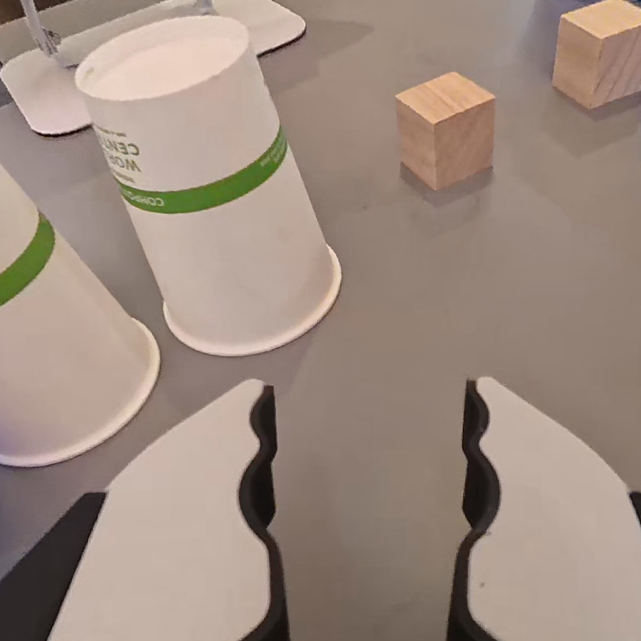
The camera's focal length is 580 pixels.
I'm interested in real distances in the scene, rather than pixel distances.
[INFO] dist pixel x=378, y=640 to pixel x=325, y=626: 2 cm
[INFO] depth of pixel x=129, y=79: 22 cm
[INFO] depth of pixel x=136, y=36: 25 cm
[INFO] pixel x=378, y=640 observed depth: 17 cm
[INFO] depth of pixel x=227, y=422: 11 cm
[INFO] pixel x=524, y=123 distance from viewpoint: 36 cm
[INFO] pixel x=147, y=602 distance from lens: 7 cm
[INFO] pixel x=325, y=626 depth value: 17 cm
